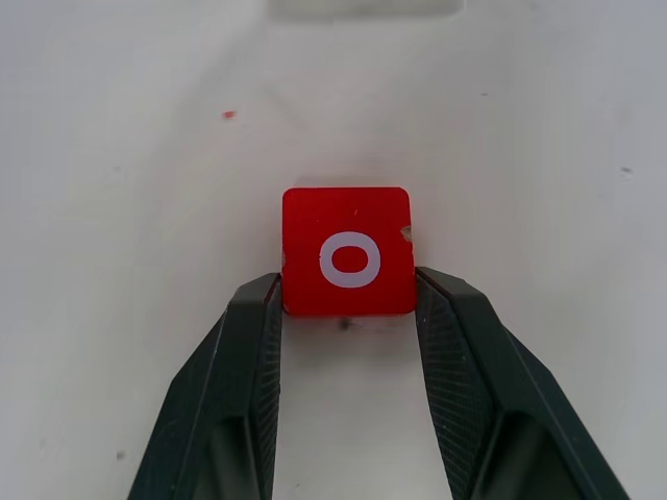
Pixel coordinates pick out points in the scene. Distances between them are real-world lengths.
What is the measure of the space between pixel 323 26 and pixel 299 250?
8.3 cm

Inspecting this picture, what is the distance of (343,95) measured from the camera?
0.129 meters

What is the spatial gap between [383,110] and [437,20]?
0.040 m

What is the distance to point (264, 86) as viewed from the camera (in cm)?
13.0

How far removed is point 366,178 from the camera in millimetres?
122

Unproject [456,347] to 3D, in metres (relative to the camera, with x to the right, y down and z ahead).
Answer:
(0.022, 0.017, 0.070)

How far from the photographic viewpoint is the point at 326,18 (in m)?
0.136

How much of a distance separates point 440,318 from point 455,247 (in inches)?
1.67

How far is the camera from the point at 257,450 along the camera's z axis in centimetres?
6.3

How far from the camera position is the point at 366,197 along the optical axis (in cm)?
10.3

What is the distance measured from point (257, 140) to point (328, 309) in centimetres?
6.0

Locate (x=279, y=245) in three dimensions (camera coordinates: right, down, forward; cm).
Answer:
(-1.4, -0.1, 11.8)

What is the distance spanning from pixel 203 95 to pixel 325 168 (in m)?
0.045

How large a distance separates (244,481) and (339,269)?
0.161ft

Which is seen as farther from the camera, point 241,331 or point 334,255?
point 334,255

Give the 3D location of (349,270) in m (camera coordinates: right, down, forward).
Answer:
(0.005, 0.005, 0.098)

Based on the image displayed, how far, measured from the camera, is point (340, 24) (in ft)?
0.445

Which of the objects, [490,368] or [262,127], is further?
[262,127]

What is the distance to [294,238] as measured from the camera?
0.329 ft

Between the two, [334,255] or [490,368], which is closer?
[490,368]

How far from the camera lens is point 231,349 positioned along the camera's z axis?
0.224 ft
